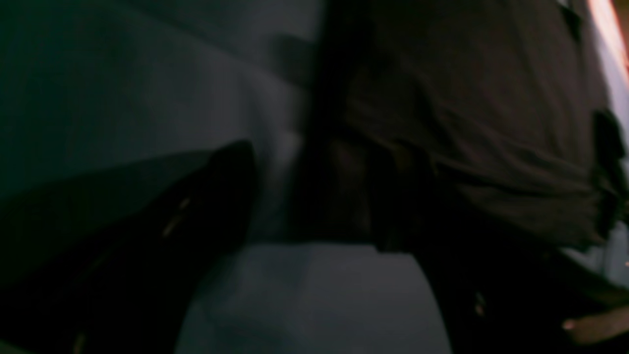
[request] Please compute the straight-line distance between the point at x=551, y=85 and the point at x=71, y=111. Use cm. Don't use digits.
[reply] Forty-one centimetres.
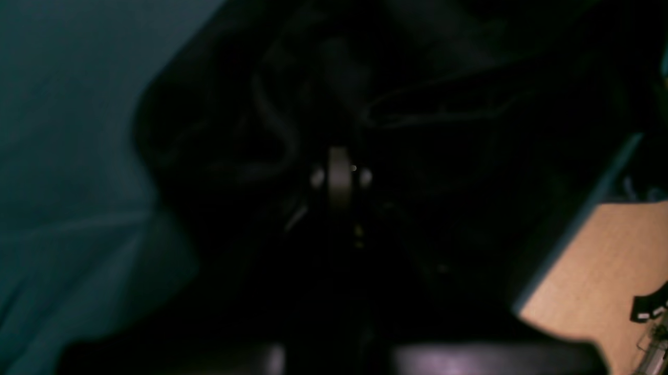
[request] Please compute the straight-line distance between the dark T-shirt at x=443, y=77 and the point at x=148, y=248. Use cm. Don't use digits.
[reply] Fifteen centimetres.
